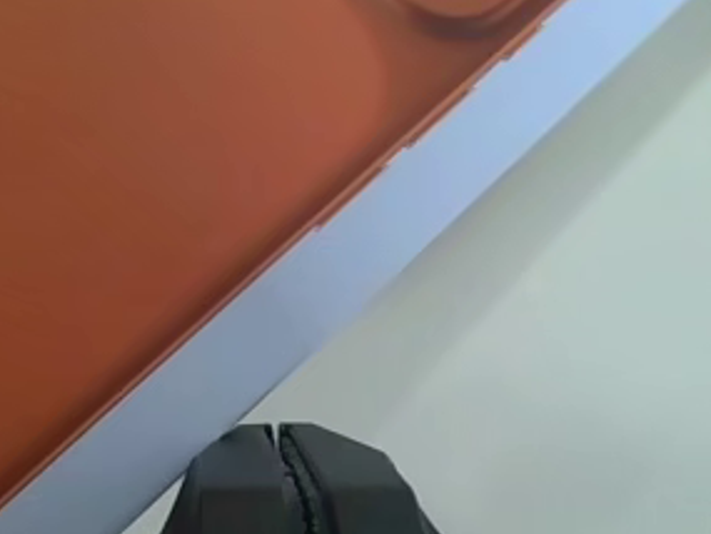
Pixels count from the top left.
The z-distance from the camera to point (x=190, y=190) is 9.8cm.
From the lens, point (x=86, y=505) is about 8.6cm away.
The z-distance from the camera to point (x=370, y=470) is 8.5cm.
The image puts point (x=594, y=58) at a depth of 12.0cm.
The real-world distance between point (x=370, y=470) and point (x=38, y=502) is approximately 3.0cm.
